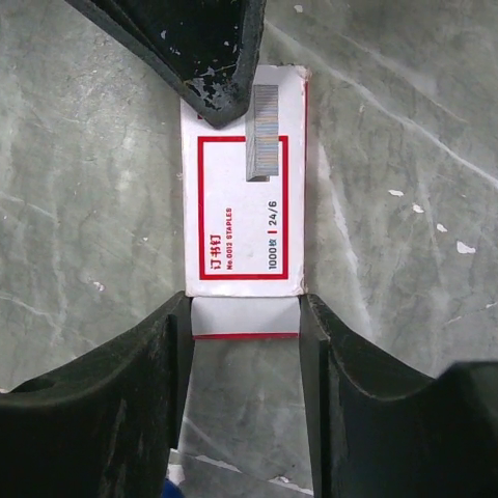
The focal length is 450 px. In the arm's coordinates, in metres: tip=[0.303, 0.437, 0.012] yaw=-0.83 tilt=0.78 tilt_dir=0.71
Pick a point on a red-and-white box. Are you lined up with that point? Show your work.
Red-and-white box: pixel (242, 215)
Going straight down, the gripper lands at: (247, 303)
Gap right in the picture ≈ -0.001 m
Gap up in the picture ≈ 0.030 m
Picture right, in the arm's axes = (cos(yaw), sin(yaw)) = (cos(-0.83), sin(-0.83)) = (0.675, -0.738)
Picture up, in the arm's axes = (-sin(yaw), cos(yaw)) = (0.738, 0.675)
Move = gap right · picture right + gap up · picture up = -0.001 · (0.675, -0.738) + 0.030 · (0.738, 0.675) = (0.021, 0.021) m
New position = tip + move = (0.303, 0.437) + (0.021, 0.021) = (0.324, 0.458) m
Length of the move = √(0.021² + 0.021²) = 0.030 m
Lined up (within 0.02 m)? 0.030 ≥ 0.02, so no
